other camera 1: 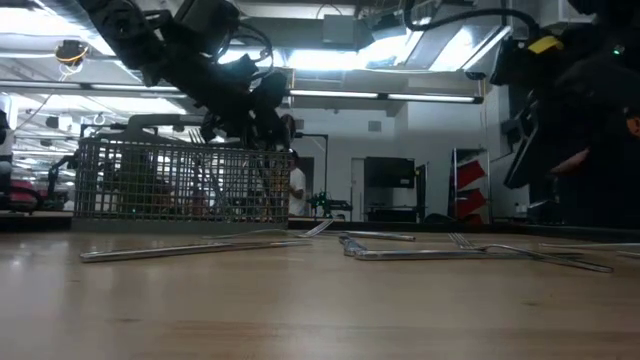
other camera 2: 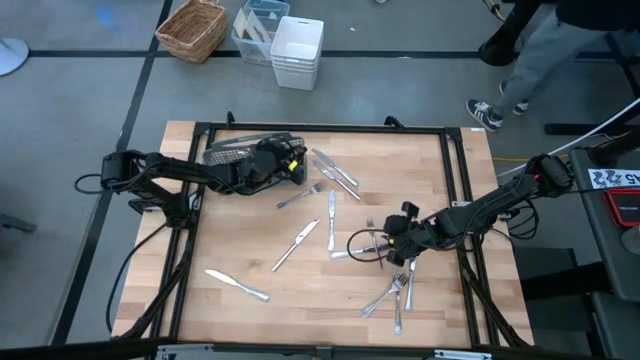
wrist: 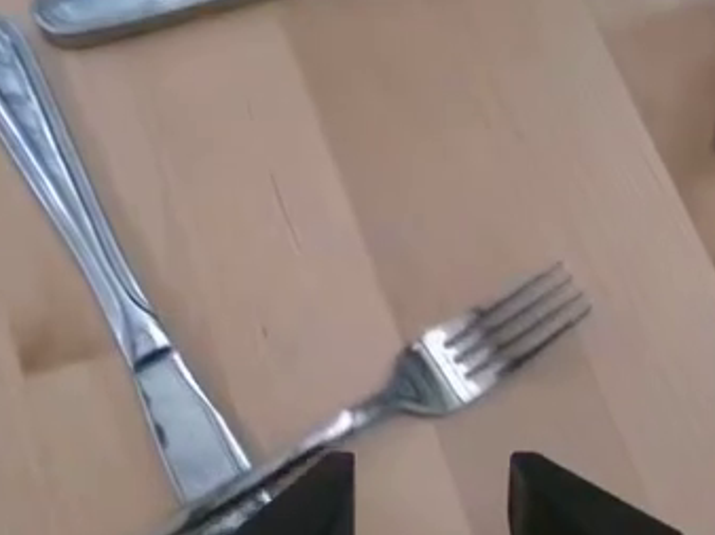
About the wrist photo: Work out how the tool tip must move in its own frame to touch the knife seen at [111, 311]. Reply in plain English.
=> You'd move 7.7 centimetres to the left, 0.9 centimetres up and 7.3 centimetres forward.
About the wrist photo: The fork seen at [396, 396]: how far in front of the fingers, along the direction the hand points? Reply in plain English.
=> 6.8 centimetres forward.
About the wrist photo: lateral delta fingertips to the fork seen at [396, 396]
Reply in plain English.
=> My estimate is 0.4 centimetres to the left.
